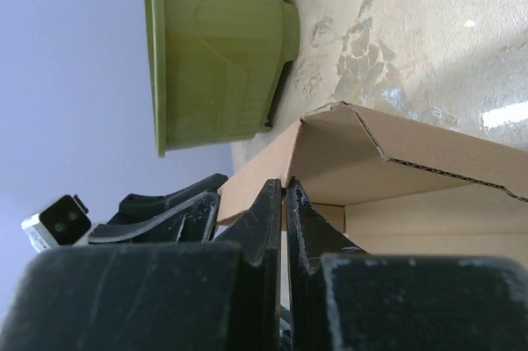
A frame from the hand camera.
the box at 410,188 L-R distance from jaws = 3.3 in to the right
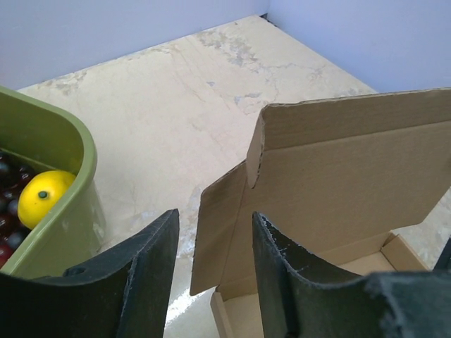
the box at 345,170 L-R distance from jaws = 3.2 in to the right
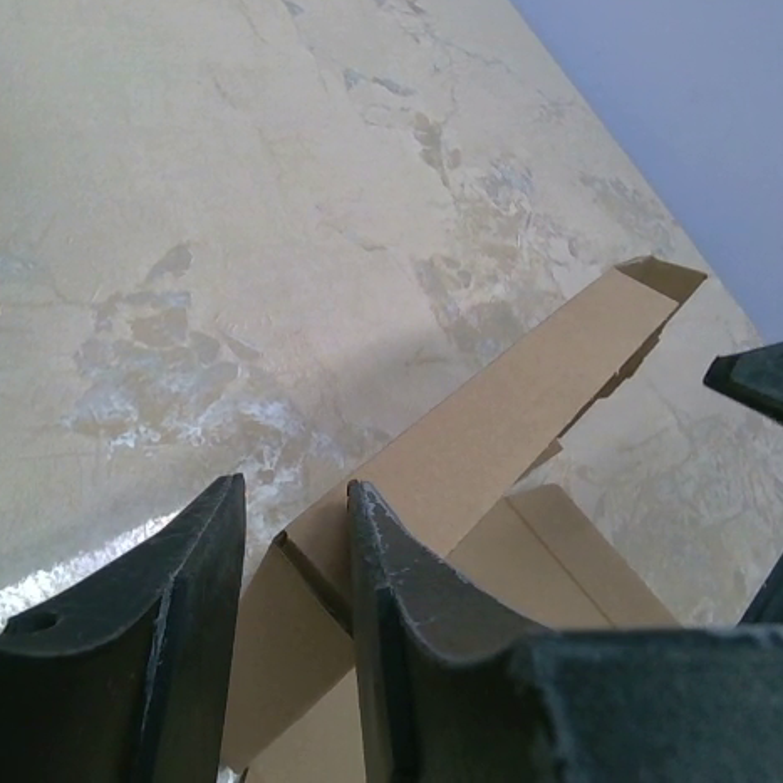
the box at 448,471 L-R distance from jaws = 1.5 in to the right
